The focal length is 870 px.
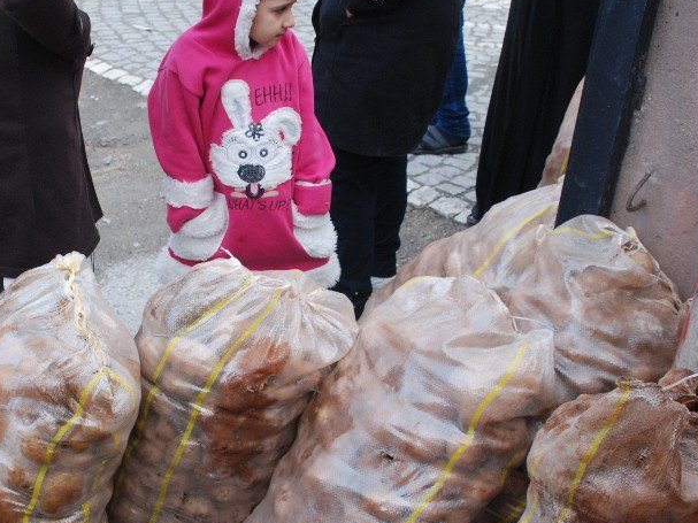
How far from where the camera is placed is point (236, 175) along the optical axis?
2479 millimetres

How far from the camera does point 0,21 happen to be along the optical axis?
2.15m

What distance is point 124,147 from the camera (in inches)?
191

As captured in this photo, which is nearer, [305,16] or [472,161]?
[472,161]

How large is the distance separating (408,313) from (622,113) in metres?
0.87

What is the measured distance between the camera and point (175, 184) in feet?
8.01

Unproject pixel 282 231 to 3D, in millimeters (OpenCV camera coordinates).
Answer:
(-200, -89, 2593)

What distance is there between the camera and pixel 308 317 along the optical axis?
6.68ft

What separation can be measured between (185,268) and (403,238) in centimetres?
169

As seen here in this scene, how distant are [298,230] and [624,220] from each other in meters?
0.94

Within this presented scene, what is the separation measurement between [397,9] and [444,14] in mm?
173

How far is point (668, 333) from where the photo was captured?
2176mm

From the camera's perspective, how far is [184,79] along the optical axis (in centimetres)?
231

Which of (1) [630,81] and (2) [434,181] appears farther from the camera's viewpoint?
(2) [434,181]

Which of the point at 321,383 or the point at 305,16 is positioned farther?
the point at 305,16

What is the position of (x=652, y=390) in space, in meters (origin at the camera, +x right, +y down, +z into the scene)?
(0.55, 0.23, 1.65)

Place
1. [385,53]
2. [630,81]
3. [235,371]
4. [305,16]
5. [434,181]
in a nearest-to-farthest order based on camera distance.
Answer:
[235,371] < [630,81] < [385,53] < [434,181] < [305,16]

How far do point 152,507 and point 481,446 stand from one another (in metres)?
0.81

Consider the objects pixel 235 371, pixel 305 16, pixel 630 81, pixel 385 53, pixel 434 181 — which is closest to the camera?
pixel 235 371

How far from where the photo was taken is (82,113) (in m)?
5.22

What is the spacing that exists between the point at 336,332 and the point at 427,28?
129cm

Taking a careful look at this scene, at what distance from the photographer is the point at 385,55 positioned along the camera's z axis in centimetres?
292

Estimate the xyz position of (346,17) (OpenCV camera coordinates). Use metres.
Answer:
(-0.01, -0.82, 2.93)
